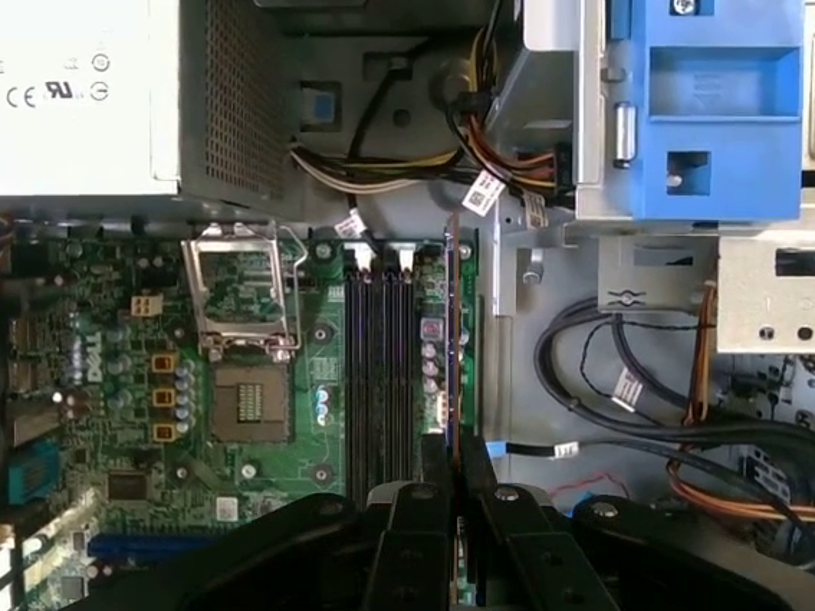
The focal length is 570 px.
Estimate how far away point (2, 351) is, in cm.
24.7
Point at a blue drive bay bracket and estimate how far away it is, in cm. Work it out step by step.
Location: (706, 68)
Opposite edges: (624, 71), (801, 74)
Size in the image = √((801 − 624)² + (74 − 71)²) = 177 px
Physical size ≈ 4.2 cm
Depth = focal length × physical size / size in the image = 570 × 4.2 / 177 = 13.5 cm
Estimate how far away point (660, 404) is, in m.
0.303
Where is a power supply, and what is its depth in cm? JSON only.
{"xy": [61, 55], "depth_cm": 15.1}
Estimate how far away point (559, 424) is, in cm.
31.2
